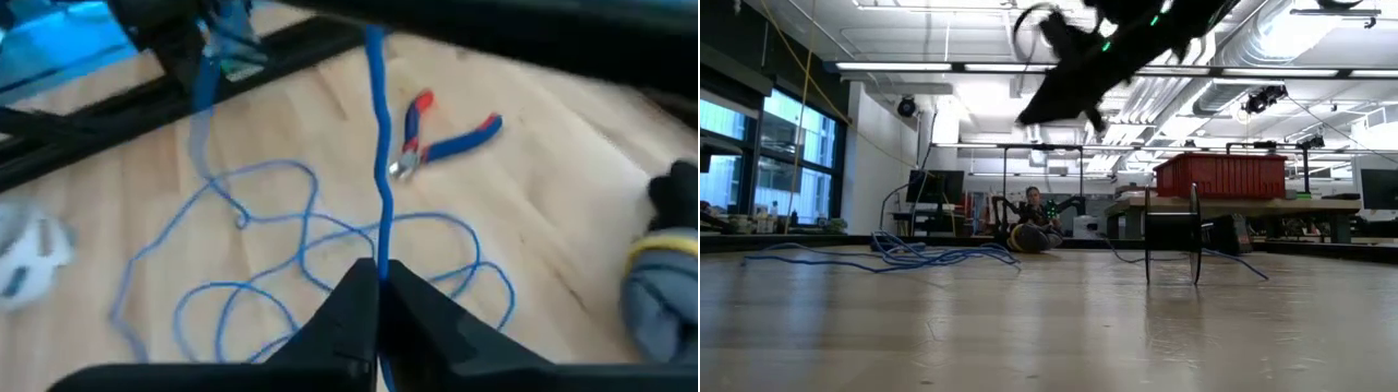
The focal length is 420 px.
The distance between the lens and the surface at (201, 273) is 332 mm.
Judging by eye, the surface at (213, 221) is 364 mm from the camera.
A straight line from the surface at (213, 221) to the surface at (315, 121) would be 140 mm long.
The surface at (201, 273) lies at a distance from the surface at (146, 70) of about 344 mm.
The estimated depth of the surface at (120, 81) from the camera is 541 mm.
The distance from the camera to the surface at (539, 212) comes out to 308 mm.
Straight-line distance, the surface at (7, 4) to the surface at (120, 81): 2890 mm.
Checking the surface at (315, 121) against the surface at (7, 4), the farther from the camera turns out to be the surface at (7, 4).
